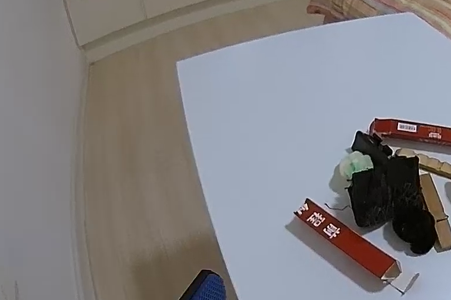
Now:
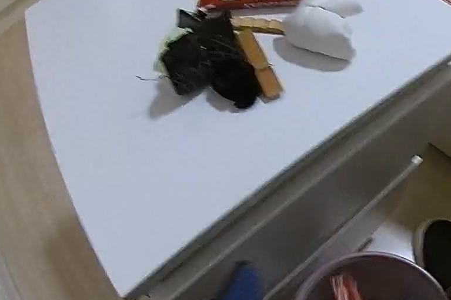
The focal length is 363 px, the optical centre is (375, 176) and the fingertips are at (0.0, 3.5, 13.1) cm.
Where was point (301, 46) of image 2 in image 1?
out of view
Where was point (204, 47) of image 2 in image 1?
[390, 189]
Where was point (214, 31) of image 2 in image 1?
[404, 178]
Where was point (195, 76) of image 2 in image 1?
[379, 215]
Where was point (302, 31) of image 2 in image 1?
out of view
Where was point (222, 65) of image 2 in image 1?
[407, 212]
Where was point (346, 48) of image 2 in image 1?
out of view
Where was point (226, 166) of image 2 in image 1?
out of view
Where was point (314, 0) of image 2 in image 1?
out of view
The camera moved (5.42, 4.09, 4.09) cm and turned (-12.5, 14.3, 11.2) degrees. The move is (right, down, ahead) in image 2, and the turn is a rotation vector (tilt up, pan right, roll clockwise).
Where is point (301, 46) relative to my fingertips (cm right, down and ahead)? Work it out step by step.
Same point in image 1: out of view, so can't triangulate
Estimated depth ≈ 23.8 cm
Right of the camera ≈ -5.2 cm
Down from the camera ≈ -9.1 cm
Offset = (right, down, depth) - fingertips = (-5.2, -9.1, 23.8) - (0.0, 3.5, 13.1) = (-5.2, -12.6, 10.7) cm
Would the fingertips close on that exact spot? no
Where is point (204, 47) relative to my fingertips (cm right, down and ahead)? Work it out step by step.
Same point in image 1: (390, 189)
Lens distortion: too large to triangulate
Estimated depth ≈ 19.8 cm
Right of the camera ≈ -10.7 cm
Down from the camera ≈ -8.0 cm
Offset = (right, down, depth) - fingertips = (-10.7, -8.0, 19.8) - (0.0, 3.5, 13.1) = (-10.7, -11.5, 6.7) cm
Would the fingertips close on that exact spot? no
